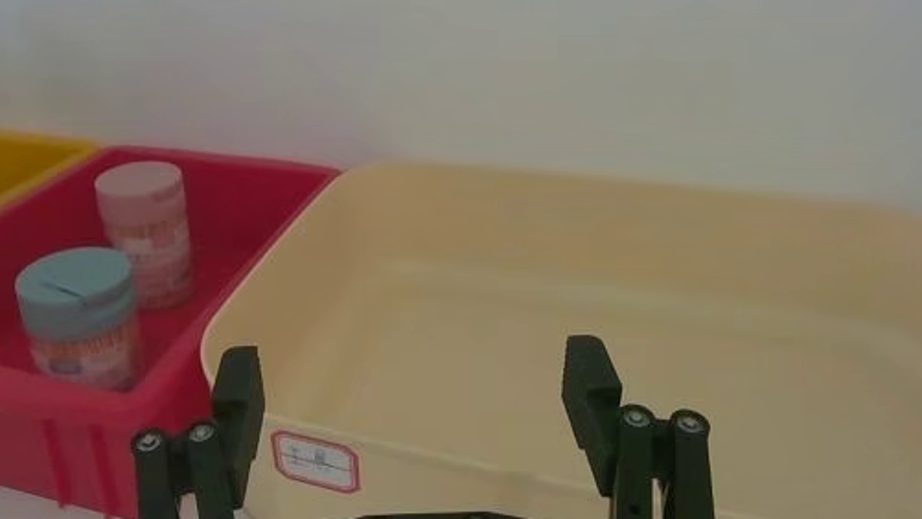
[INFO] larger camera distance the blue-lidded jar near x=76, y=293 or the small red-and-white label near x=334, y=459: blue-lidded jar
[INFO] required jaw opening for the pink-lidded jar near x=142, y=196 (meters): 0.05
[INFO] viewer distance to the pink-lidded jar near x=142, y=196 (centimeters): 40
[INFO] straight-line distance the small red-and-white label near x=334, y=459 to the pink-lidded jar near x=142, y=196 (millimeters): 229
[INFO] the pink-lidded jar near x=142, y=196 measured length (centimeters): 9
